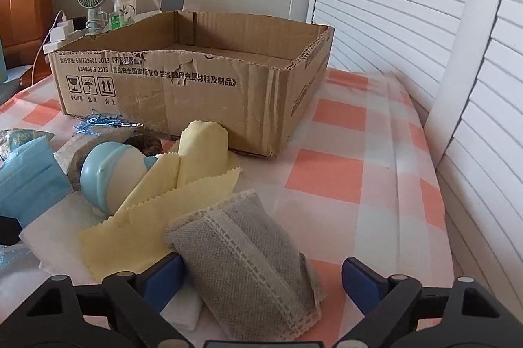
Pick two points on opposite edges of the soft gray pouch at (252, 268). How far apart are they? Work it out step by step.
Real span ≈ 5.4 cm
Edge pixels: (203, 301), (292, 242)
Span in the image = √((292 - 203)² + (301 - 242)²) = 107 px
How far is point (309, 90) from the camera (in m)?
0.29
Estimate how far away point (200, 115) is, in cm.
22.5
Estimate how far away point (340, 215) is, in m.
0.20
